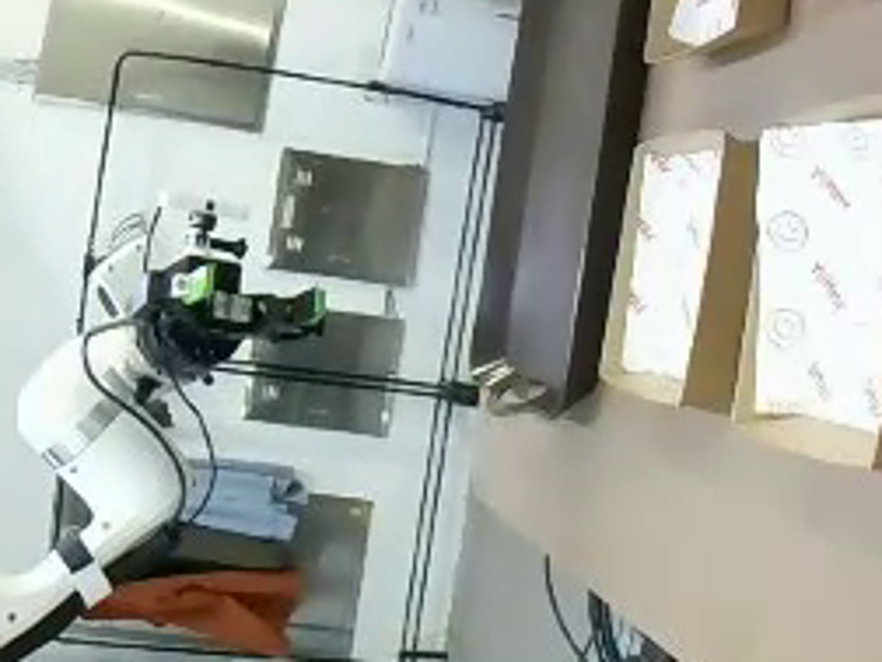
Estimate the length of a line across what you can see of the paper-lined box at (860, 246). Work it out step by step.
Actual size ≈ 15.1 cm
Edges: (839, 461), (876, 98)
Apparent size = sqrt((876 - 839)^2 + (461 - 98)^2) = 365 px
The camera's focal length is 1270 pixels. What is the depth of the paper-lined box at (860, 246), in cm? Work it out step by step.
Distance = focal length * actual size / apparent size = 1270 * 15.1 / 365 = 52.5 cm
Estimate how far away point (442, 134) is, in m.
4.490
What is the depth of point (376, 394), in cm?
458.7
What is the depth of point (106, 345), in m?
1.038
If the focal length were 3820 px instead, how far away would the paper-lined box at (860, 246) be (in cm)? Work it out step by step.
Distance = focal length * actual size / apparent size = 3820 * 15.1 / 365 = 158.0 cm
